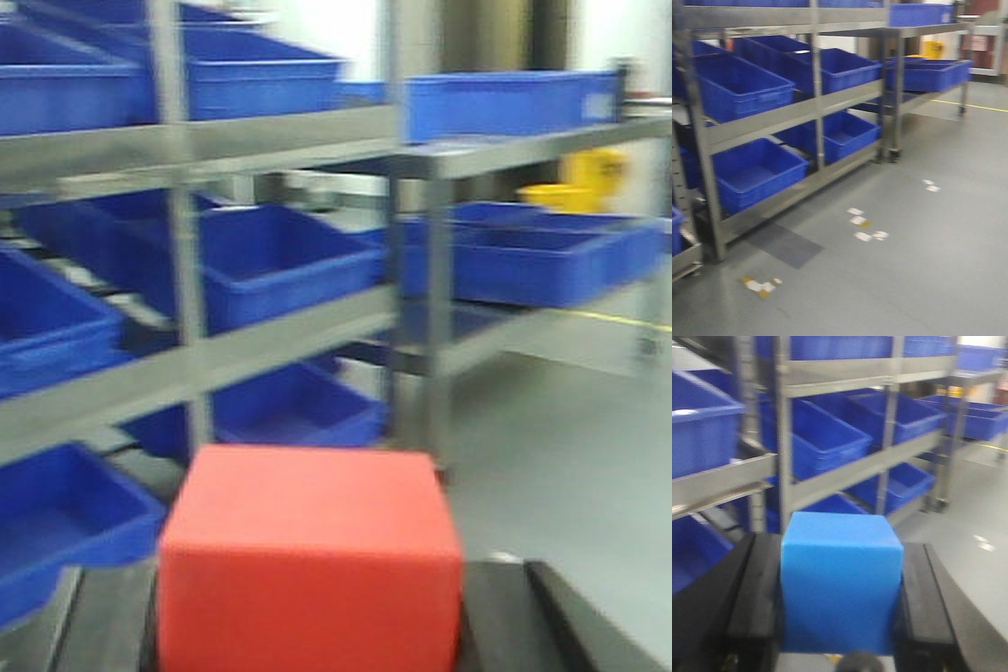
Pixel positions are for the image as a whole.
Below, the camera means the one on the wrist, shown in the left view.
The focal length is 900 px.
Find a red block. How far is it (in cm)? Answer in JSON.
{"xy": [305, 632], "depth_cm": 9.7}
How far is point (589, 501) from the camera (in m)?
2.27
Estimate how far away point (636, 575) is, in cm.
196.0
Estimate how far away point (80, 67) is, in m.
1.38
